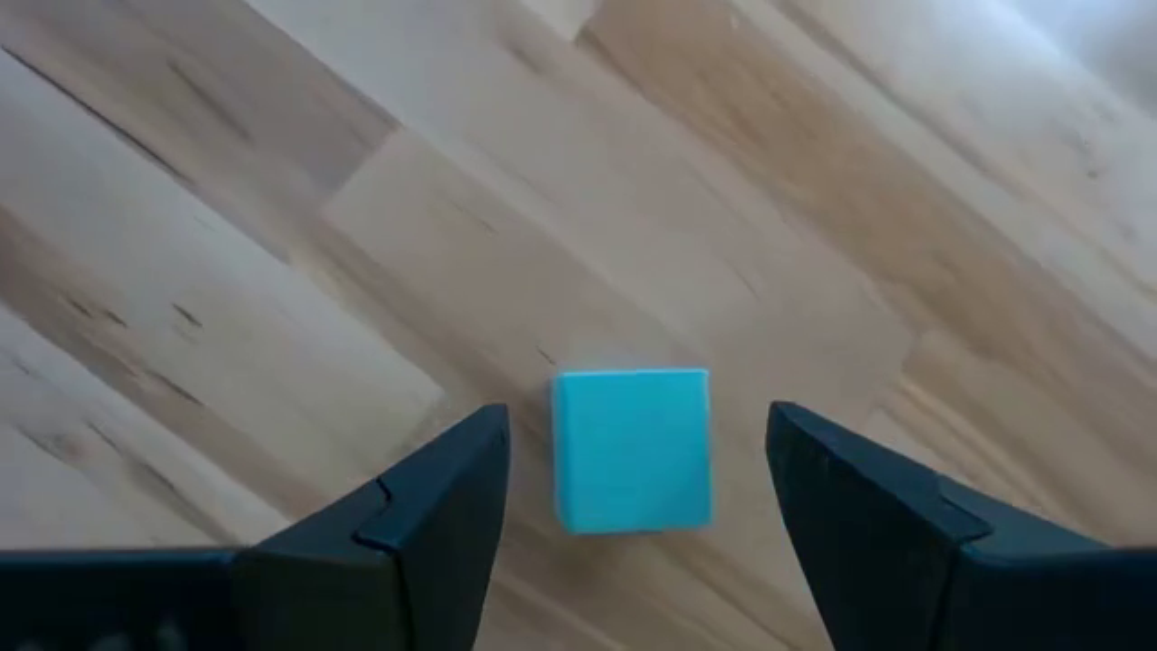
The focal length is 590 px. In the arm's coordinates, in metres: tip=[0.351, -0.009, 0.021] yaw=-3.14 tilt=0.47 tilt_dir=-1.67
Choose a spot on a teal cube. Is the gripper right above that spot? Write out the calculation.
Teal cube: pixel (630, 449)
Where the gripper would land: (643, 425)
Offset right in the picture ≈ -0.003 m
Offset up in the picture ≈ -0.005 m
Picture right, in the arm's axes = (cos(yaw), sin(yaw)) = (cos(-3.14), sin(-3.14)) = (-1.000, -0.002)
Picture up, in the arm's axes = (-sin(yaw), cos(yaw)) = (0.002, -1.000)
Move = offset right × picture right + offset up × picture up = -0.003 × (-1.000, -0.002) + (-0.005) × (0.002, -1.000) = (0.003, 0.005) m
Goal = tip + move = (0.351, -0.009) + (0.003, 0.005) = (0.354, -0.004) m
Length of the move = √(0.003² + 0.005²) = 0.006 m
Lined up (within 0.02 m)? 0.006 < 0.02, so yes
